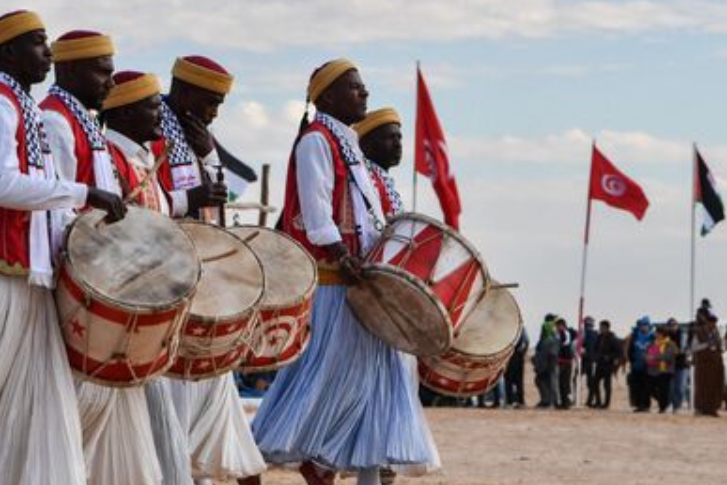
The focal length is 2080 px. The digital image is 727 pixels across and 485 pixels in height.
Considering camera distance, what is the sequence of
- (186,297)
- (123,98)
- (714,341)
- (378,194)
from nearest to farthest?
1. (186,297)
2. (123,98)
3. (378,194)
4. (714,341)

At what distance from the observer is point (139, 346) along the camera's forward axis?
8.26 metres

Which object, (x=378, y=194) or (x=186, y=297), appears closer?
(x=186, y=297)

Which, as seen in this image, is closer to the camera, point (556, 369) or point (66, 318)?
point (66, 318)

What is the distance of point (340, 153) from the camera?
11564 millimetres

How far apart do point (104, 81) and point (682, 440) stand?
15.0 m

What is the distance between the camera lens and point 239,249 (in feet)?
30.7

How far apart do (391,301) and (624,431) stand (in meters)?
14.2

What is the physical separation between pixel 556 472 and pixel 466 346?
574 centimetres

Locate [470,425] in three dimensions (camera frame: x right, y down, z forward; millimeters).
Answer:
(1323, 2262, 25713)

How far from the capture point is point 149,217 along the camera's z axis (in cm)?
860

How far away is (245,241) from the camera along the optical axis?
10042 millimetres

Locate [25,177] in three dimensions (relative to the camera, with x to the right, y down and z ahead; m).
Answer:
(-1.32, -0.25, 8.13)

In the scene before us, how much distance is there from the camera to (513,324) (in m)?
11.8

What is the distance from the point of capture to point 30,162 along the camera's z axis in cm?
836

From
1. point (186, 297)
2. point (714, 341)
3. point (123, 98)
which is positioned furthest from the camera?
point (714, 341)

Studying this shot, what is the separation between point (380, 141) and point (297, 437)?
182 centimetres

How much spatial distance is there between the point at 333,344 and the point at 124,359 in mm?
3519

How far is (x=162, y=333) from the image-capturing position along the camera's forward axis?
8276 mm

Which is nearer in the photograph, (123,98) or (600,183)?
(123,98)

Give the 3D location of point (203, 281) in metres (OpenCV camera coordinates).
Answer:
(-0.70, 0.17, 9.18)

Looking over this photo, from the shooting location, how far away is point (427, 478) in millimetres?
15384

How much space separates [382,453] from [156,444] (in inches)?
93.7
